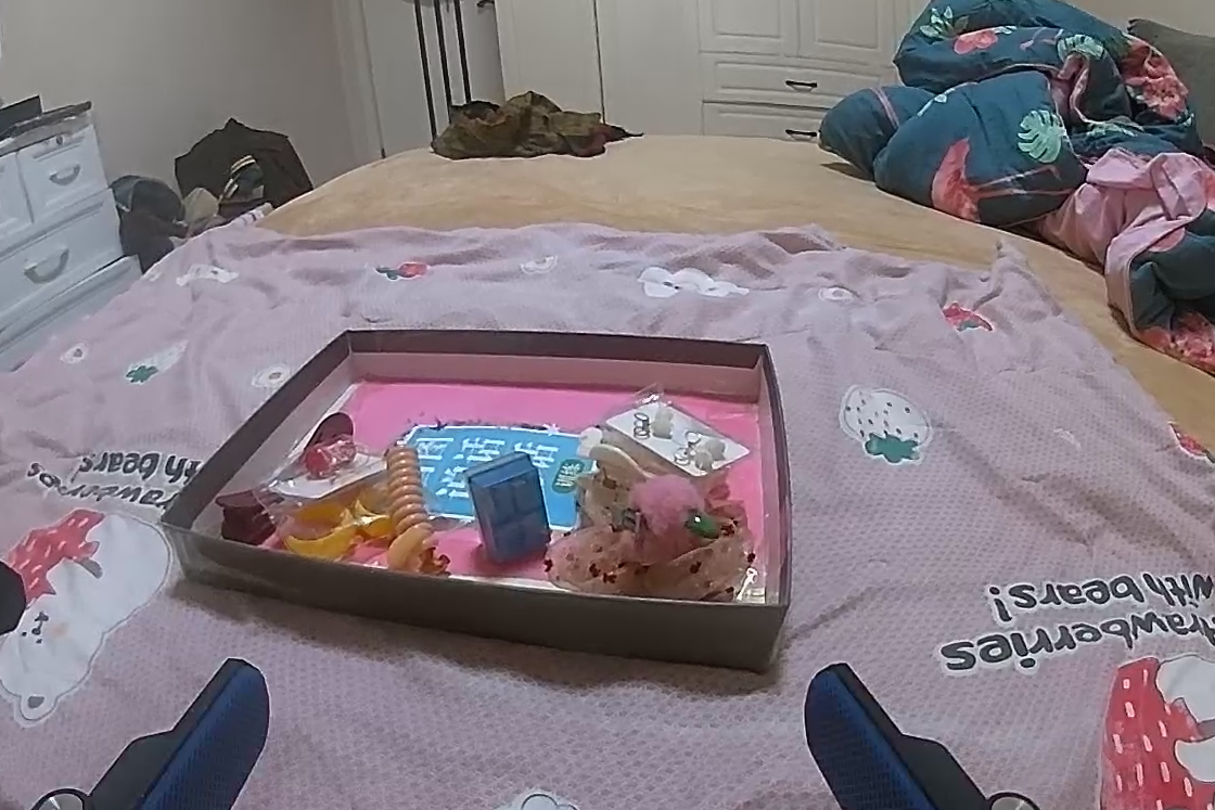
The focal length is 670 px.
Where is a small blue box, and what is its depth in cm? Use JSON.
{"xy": [509, 500], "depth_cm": 30.8}
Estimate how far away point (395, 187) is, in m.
1.16
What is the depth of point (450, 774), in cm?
22.8
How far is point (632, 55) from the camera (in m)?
2.22
